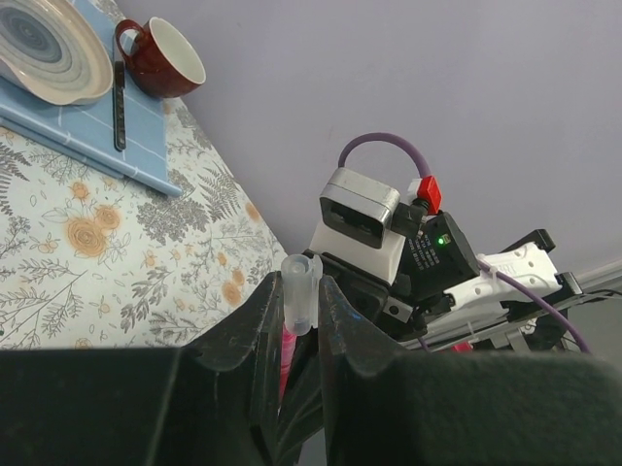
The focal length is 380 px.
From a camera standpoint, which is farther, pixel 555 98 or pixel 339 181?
pixel 555 98

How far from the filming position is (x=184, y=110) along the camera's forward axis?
0.678 meters

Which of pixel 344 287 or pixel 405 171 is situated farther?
pixel 405 171

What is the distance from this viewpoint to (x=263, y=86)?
2.296 ft

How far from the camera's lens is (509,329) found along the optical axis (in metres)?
0.764

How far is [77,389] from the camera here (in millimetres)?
32

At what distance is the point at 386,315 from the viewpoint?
0.237m

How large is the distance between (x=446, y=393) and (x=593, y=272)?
87.1 centimetres

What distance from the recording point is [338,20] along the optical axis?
2.086ft

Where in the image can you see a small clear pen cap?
(301,291)

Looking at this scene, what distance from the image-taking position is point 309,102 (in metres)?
0.696

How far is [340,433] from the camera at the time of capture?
0.065 m

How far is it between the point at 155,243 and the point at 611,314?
1.339 m

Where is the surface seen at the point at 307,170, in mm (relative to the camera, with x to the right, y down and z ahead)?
(8, -129, 746)

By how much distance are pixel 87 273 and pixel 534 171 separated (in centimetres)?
70.2

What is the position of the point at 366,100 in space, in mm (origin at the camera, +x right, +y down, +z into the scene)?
(113, -242, 675)

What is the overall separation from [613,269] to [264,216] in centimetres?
67.0
